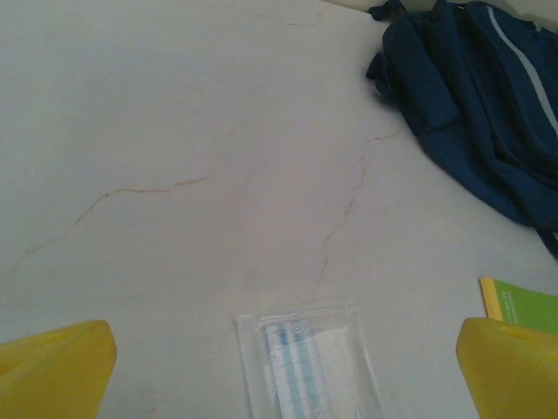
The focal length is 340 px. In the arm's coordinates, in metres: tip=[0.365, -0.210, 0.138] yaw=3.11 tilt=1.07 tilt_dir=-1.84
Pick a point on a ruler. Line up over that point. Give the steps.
Ruler: at (295, 362)
Where the gripper would land: (199, 383)
Gap right in the image ≈ 0.058 m
Gap up in the image ≈ 0.014 m
Image right, in the arm's axes = (cos(yaw), sin(yaw)) = (cos(3.11), sin(3.11)) = (-1.000, 0.032)
Image up, in the arm's axes = (-sin(yaw), cos(yaw)) = (-0.032, -1.000)
Move = gap right * image right + gap up * image up = 0.058 * (-1.000, 0.032) + 0.014 * (-0.032, -1.000) = (-0.058, -0.012) m
New position = tip + move = (0.365, -0.210) + (-0.058, -0.012) = (0.307, -0.222) m
Length of the move = sqrt((-0.058)^2 + (-0.012)^2) = 0.059 m
Lined up before the move (within 0.02 m)? 0.059 >= 0.02, so no
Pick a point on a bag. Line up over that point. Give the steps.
Bag: at (467, 70)
Where the gripper would land: (199, 383)
Gap right in the image ≈ 0.222 m
Gap up in the image ≈ 0.287 m
Image right, in the arm's axes = (cos(yaw), sin(yaw)) = (cos(3.11), sin(3.11)) = (-1.000, 0.032)
Image up, in the arm's axes = (-sin(yaw), cos(yaw)) = (-0.032, -1.000)
Move = gap right * image right + gap up * image up = 0.222 * (-1.000, 0.032) + 0.287 * (-0.032, -1.000) = (-0.231, -0.280) m
New position = tip + move = (0.365, -0.210) + (-0.231, -0.280) = (0.134, -0.490) m
Length of the move = sqrt((-0.231)^2 + (-0.280)^2) = 0.363 m
Lined up before the move (within 0.02 m)? 0.363 >= 0.02, so no
